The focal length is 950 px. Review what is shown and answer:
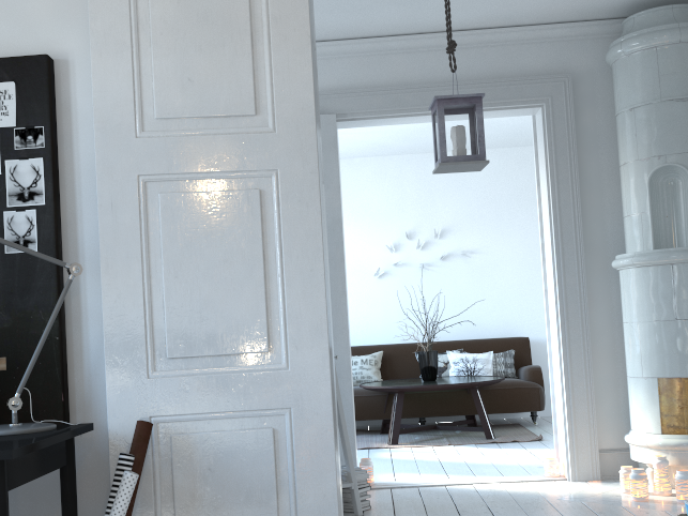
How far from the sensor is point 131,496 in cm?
252

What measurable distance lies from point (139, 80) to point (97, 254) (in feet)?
1.83

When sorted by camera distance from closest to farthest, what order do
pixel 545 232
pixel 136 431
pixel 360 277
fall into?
pixel 136 431 → pixel 545 232 → pixel 360 277

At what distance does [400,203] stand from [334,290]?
168 inches

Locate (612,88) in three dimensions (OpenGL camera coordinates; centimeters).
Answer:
(167, 105, -602)

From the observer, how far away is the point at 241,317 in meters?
2.82

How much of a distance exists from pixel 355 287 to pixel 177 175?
23.5ft

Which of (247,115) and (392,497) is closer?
(247,115)

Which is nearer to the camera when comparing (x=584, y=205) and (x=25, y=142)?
(x=25, y=142)

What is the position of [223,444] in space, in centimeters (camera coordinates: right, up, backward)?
(-36, -55, -278)

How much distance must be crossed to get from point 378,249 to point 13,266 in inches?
283

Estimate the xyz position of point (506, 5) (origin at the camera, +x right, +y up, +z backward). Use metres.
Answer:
(0.94, 1.45, -5.58)

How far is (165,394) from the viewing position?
277 centimetres

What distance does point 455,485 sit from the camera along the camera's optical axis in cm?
586

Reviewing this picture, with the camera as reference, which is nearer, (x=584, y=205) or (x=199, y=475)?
(x=199, y=475)

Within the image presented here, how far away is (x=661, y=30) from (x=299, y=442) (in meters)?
3.74

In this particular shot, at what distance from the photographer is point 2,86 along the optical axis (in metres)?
2.95

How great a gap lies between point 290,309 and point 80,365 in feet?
2.28

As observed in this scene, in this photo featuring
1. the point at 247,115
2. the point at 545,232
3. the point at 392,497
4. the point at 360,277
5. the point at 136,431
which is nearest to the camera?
the point at 136,431

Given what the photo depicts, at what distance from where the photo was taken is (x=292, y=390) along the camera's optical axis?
111 inches

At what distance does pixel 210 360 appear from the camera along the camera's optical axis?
2805 mm

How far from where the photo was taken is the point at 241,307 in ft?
9.26

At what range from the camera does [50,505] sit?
291 centimetres
